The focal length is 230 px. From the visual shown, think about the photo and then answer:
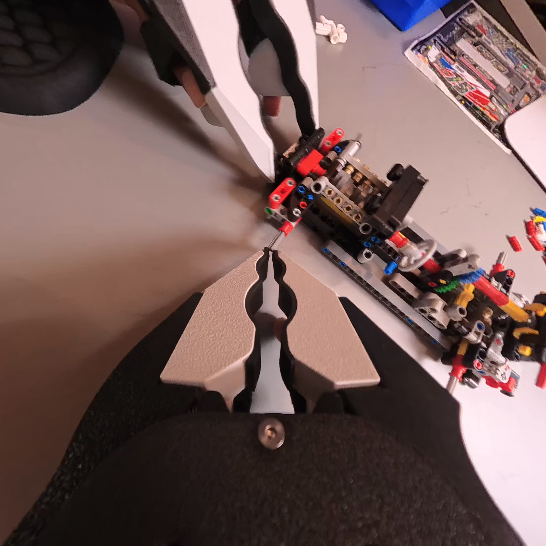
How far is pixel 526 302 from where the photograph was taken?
17.5 centimetres

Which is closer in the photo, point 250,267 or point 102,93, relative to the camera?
point 250,267

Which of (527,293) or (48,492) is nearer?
(48,492)

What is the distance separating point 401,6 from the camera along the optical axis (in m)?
0.247

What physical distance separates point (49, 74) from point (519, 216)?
40.8cm

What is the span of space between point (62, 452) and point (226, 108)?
0.653 feet

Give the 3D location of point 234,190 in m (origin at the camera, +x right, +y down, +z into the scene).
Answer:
(-0.029, -0.062, 0.172)

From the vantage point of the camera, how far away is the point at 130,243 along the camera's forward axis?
14.7 centimetres

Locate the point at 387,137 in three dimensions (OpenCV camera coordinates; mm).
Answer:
(110, -130, 220)

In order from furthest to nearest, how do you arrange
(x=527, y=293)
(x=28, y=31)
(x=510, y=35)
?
(x=510, y=35), (x=527, y=293), (x=28, y=31)

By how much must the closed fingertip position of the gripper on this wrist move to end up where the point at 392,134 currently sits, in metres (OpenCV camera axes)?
(0.116, -0.120, 0.070)

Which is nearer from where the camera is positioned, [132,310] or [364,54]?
[132,310]

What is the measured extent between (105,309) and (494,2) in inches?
24.42

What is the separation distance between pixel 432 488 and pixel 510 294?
0.650 ft

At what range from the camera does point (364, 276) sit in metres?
0.166

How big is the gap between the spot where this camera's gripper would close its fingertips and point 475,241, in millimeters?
197

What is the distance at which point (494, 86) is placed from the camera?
0.278 meters

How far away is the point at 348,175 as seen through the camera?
0.503 ft

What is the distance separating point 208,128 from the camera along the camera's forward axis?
18.0 centimetres

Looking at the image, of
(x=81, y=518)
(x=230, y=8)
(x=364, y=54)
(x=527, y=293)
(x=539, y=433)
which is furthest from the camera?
(x=364, y=54)

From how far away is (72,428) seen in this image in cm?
11.9

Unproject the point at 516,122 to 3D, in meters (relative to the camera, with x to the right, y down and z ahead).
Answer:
(0.281, -0.174, 0.264)

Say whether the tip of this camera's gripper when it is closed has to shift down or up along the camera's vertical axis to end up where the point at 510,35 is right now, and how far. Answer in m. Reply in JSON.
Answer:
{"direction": "up", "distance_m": 0.315}

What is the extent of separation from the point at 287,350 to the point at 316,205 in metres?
0.117

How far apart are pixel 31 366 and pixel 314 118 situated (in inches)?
8.85

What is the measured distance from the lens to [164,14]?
0.100 metres

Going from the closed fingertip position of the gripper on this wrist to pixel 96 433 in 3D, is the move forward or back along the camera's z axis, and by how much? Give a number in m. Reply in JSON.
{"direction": "back", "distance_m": 0.100}
